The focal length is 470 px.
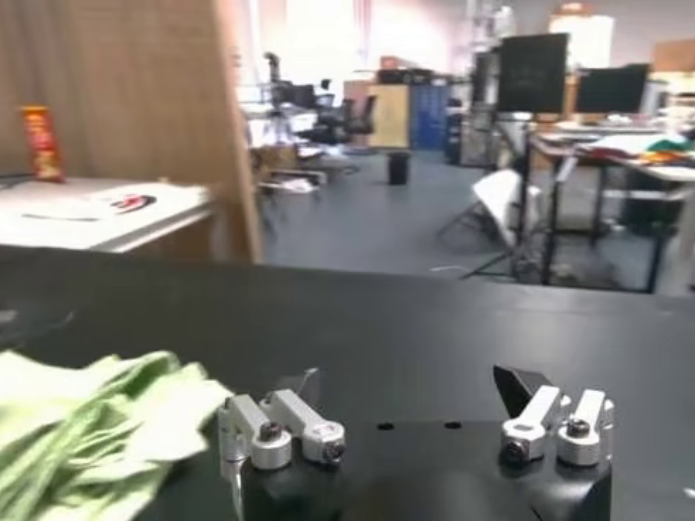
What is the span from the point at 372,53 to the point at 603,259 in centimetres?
515.0

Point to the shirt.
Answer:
(60, 424)

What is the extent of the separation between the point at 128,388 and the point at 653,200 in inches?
156.04

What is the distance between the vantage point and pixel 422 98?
275.03 inches

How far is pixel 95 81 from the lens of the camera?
1.513m

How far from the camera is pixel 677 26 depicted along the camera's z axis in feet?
18.621

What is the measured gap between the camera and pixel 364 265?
2928mm

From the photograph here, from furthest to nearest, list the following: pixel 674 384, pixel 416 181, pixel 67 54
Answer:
pixel 416 181, pixel 67 54, pixel 674 384

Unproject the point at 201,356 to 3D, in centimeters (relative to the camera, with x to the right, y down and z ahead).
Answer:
(-14.3, 9.5, 47.1)

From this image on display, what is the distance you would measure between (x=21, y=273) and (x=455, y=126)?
6454 mm

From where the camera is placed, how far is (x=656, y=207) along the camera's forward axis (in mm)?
3370

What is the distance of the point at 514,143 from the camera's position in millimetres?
3599

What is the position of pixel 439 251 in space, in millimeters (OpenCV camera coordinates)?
(626, -61, 3111)

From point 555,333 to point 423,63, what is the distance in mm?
7060

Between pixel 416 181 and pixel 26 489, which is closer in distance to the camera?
pixel 26 489

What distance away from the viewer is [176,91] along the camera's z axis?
1.502 meters

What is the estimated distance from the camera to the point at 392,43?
266.08 inches

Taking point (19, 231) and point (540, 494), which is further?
point (19, 231)
